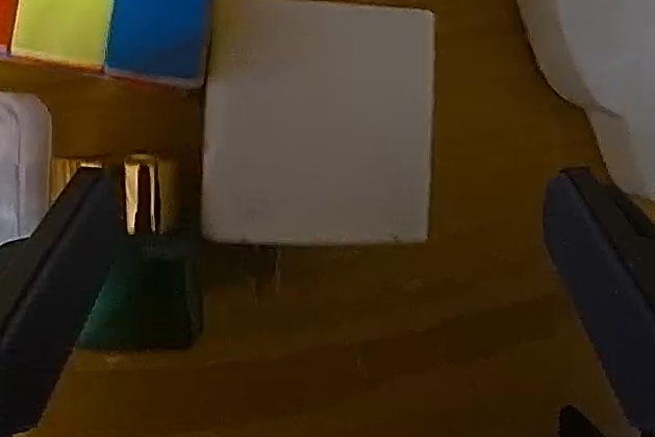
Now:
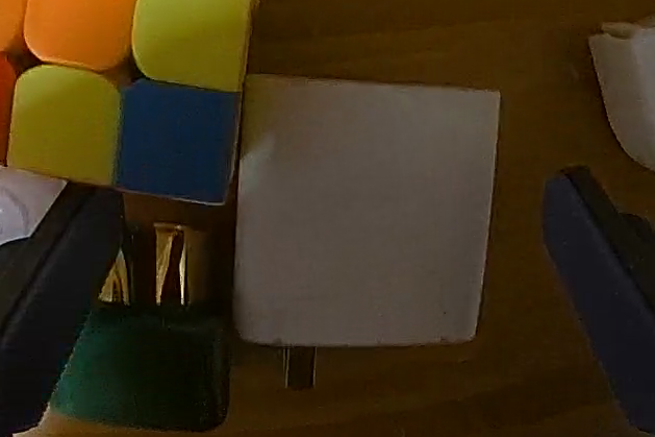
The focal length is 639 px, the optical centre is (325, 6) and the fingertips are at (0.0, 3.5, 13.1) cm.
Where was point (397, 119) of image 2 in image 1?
[344, 33]
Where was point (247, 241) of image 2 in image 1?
[213, 151]
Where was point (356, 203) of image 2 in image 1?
[311, 110]
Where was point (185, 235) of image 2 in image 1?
[157, 166]
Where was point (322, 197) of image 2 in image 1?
[281, 105]
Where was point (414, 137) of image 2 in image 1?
[359, 48]
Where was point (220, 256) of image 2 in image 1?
[188, 182]
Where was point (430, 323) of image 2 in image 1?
[383, 223]
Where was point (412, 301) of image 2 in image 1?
[366, 201]
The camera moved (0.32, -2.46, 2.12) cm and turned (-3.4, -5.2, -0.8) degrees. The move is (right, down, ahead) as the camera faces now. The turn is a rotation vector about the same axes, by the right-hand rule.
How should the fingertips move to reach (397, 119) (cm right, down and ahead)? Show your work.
Match in image 1: (344, 33)
Lens distortion: small
Without the rotation = (344, 33) rotated by (3.4, 5.2, 0.8) degrees = (402, -4)
Parallax in y = -4 - 119 = -123 px
Pixels from centre = -4 - 6 = -10 px
Depth = (focal length × move down - pixels from centre × move ahead) / parallax = (639 × (-2.46) - (-10) × 2.12) / (-123) = (-1571.94 - (-21.2)) / (-123) = -1550.74 / (-123) = 12.6 cm
Right of the camera = (x - centre x) × depth / focal length = (397 - 325) × 12.6 / 639 = 1.4 cm
Down from the camera = (y - centre y) × depth / focal length = (119 - 6) × 12.6 / 639 = 2.2 cm
From the fingertips = (right, down, depth) - fingertips = (1.4, 2.2, 12.6) - (0.0, 3.5, 13.1) = (1.4, -1.3, -0.5) cm
Between the fingers? maybe
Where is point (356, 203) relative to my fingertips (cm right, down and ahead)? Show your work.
Match in image 1: (311, 110)
Lens distortion: small
Without the rotation = (311, 110) rotated by (3.4, 5.2, 0.8) degrees = (368, 72)
Parallax in y = 72 - 203 = -131 px
Pixels from centre = 72 - 6 = 66 px
Depth = (focal length × move down - pixels from centre × move ahead) / parallax = (639 × (-2.46) - 66 × 2.12) / (-131) = (-1571.94 - 139.92) / (-131) = -1711.86 / (-131) = 13.1 cm
Right of the camera ≈ 0.7 cm
Down from the camera ≈ 4.2 cm
From the fingertips = (right, down, depth) - fingertips = (0.7, 4.2, 13.1) - (0.0, 3.5, 13.1) = (0.7, 0.7, 0.0) cm
Between the fingers? yes
